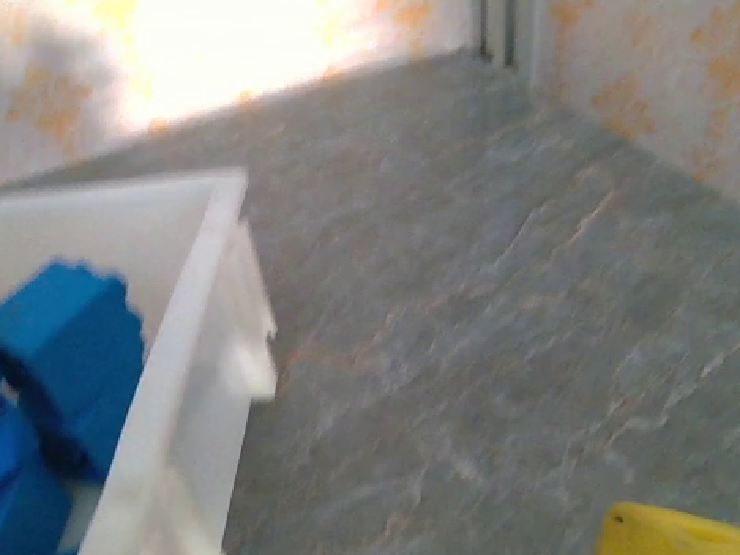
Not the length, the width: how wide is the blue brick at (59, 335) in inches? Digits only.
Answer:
1.8
